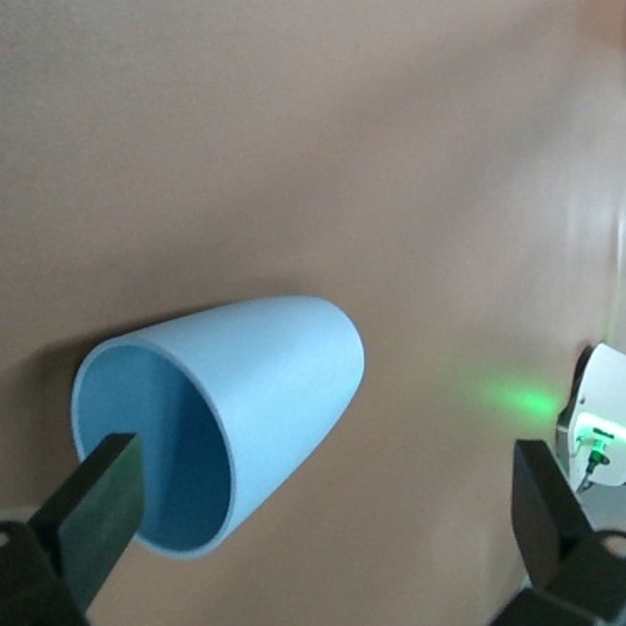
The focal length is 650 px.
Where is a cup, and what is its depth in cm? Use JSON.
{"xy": [232, 391], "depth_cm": 20.9}
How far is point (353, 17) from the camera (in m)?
0.34
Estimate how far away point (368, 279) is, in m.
0.39
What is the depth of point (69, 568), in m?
0.12
